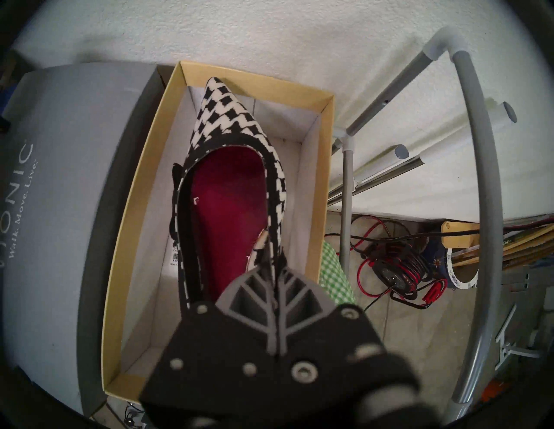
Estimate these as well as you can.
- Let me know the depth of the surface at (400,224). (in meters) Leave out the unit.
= 1.256
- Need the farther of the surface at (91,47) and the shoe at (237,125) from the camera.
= surface at (91,47)
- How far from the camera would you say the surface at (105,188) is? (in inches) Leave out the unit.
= 5.0
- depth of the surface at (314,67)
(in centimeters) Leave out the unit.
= 22.2
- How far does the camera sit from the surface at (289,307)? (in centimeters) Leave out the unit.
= 8.4
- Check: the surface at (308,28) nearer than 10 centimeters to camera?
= No.
